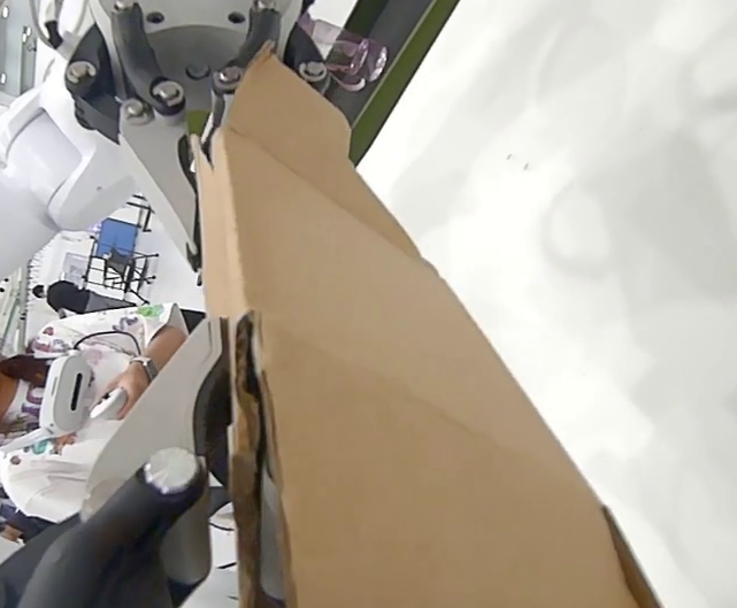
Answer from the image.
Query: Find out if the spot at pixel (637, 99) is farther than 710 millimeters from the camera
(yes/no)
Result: no
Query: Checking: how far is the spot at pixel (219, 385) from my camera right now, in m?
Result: 0.097 meters from the camera.
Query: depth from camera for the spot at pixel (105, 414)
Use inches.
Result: It's about 38.1 inches away.
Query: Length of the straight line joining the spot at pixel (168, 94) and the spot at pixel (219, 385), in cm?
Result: Estimated: 9.7 centimeters.
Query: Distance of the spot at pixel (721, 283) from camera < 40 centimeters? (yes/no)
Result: yes
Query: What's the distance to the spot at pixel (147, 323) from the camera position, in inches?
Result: Its depth is about 38.6 inches.
